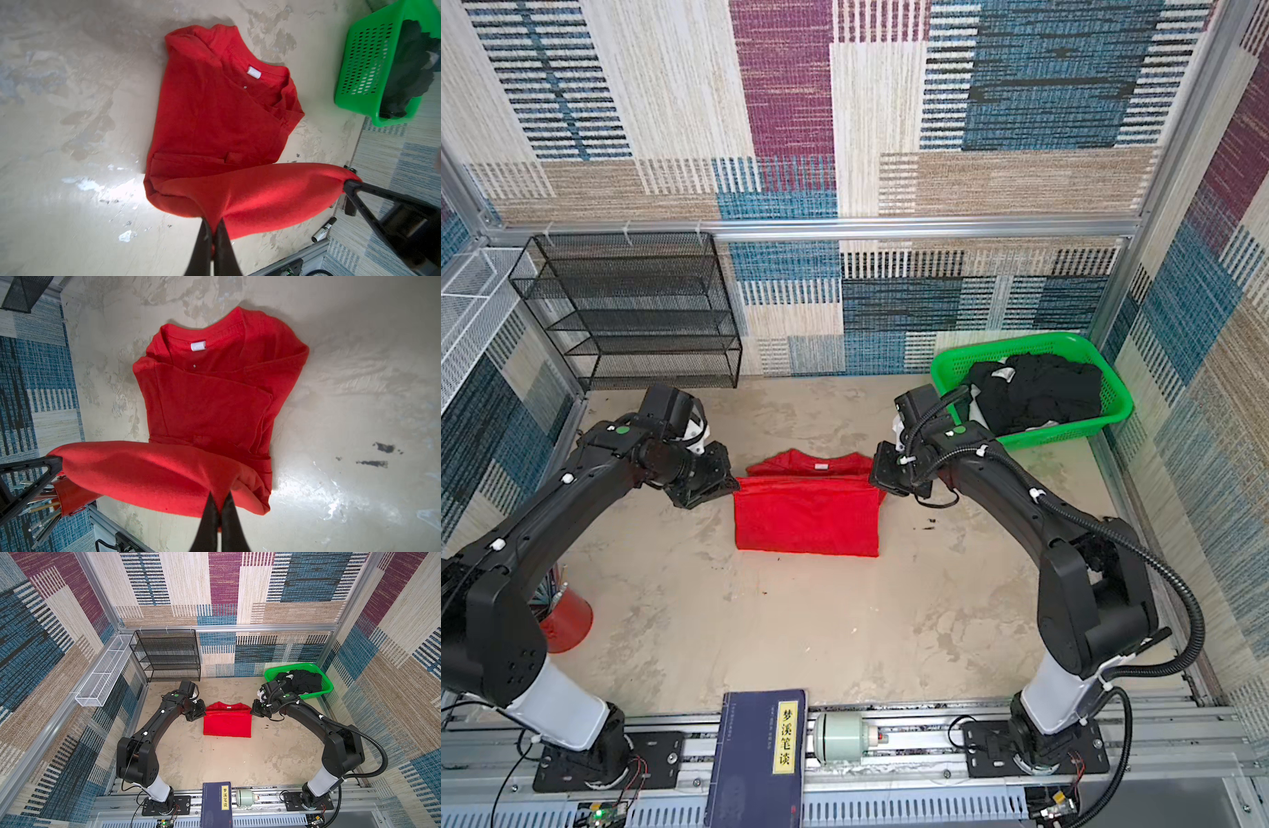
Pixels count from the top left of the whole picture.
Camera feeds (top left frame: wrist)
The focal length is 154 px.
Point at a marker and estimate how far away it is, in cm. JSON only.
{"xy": [324, 229], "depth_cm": 55.5}
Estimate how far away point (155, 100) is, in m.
0.200
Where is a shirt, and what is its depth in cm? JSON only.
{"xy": [215, 114], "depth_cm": 23.4}
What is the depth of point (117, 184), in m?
0.201
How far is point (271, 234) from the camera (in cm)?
40.7
